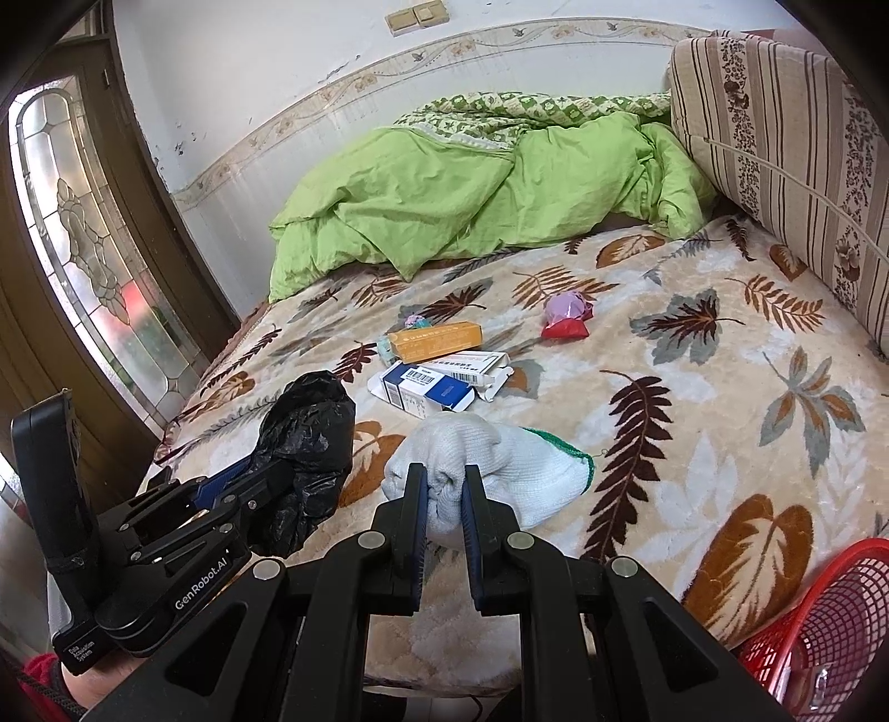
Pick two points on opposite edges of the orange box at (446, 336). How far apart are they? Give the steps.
Actual size ~ 10.5 cm
Endpoints: (394, 350), (480, 328)
Size in pixels = sqrt((480 - 394)**2 + (350 - 328)**2) = 89 px
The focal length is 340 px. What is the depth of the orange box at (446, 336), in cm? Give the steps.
Depth = focal length * actual size / size in pixels = 340 * 10.5 / 89 = 40.1 cm
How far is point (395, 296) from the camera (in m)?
0.608
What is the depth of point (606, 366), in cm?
31.8
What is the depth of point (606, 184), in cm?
51.7
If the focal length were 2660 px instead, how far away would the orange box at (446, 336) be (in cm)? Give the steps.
Depth = focal length * actual size / size in pixels = 2660 * 10.5 / 89 = 313.8 cm
